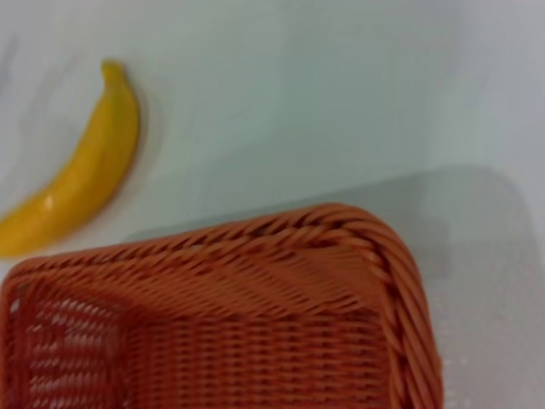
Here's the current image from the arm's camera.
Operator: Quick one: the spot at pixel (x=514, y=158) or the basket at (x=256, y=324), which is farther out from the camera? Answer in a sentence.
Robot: In terms of distance to the camera, between the basket at (x=256, y=324) and the spot at pixel (x=514, y=158) the larger belongs to the basket at (x=256, y=324).
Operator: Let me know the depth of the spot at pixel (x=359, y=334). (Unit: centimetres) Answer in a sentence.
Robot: The estimated depth of the spot at pixel (x=359, y=334) from the camera is 26.5 cm.
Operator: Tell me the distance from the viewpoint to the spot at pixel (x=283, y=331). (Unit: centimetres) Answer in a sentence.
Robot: The spot at pixel (x=283, y=331) has a depth from the camera of 28.4 cm.
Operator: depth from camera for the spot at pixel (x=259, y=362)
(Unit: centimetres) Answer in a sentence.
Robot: The spot at pixel (x=259, y=362) lies at roughly 28.8 cm from the camera.
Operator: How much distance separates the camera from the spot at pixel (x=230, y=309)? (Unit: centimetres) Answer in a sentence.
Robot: In this image, the depth of the spot at pixel (x=230, y=309) is roughly 28.9 cm.
